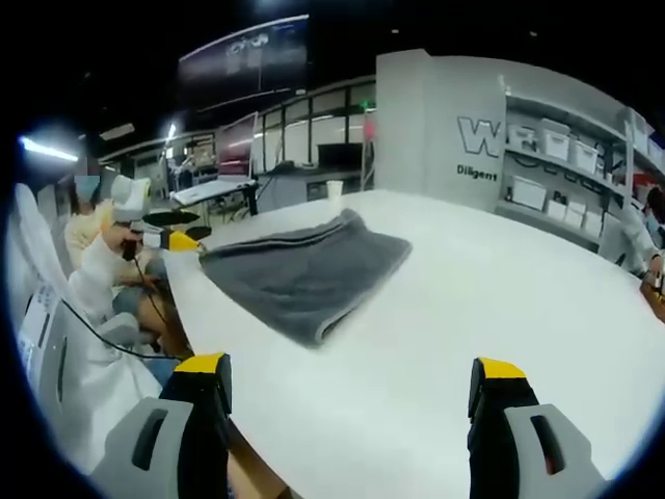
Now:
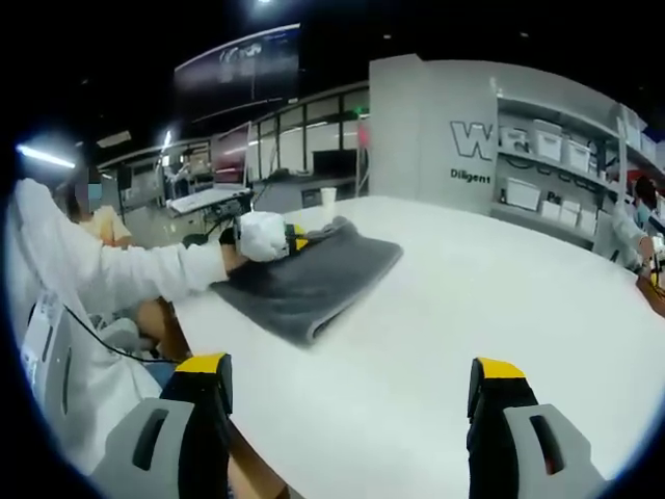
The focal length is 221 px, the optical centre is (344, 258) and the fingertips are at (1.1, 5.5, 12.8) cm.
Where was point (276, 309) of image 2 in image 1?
[282, 306]
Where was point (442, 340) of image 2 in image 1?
[450, 341]
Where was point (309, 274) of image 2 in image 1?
[316, 270]
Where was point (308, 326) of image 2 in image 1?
[317, 326]
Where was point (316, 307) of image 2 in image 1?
[324, 305]
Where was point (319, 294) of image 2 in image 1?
[327, 291]
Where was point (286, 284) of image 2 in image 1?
[292, 280]
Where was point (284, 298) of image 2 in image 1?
[290, 295]
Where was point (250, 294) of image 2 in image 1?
[254, 290]
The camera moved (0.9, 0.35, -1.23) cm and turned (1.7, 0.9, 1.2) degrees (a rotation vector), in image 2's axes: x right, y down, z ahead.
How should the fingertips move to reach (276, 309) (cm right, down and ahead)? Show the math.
Same point in image 1: (282, 306)
Lens distortion: small
Without the rotation = (282, 306) rotated by (-1.7, -0.9, -1.2) degrees = (279, 314)
Parallax in y = 314 - 309 = 5 px, too small to triangulate
Estimated depth ≈ 29.3 cm
Right of the camera ≈ -9.5 cm
Down from the camera ≈ 7.1 cm
From the fingertips = (right, down, depth) - fingertips = (-9.5, 7.1, 29.3) - (1.1, 5.5, 12.8) = (-10.6, 1.6, 16.5) cm
Is that point where the fingertips would close? no
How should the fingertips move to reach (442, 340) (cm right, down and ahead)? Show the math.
Same point in image 1: (450, 341)
Lens distortion: too large to triangulate
Estimated depth ≈ 25.7 cm
Right of the camera ≈ 12.9 cm
Down from the camera ≈ 10.9 cm
From the fingertips = (right, down, depth) - fingertips = (12.9, 10.9, 25.7) - (1.1, 5.5, 12.8) = (11.8, 5.4, 12.9) cm
Is that point where the fingertips would close? no
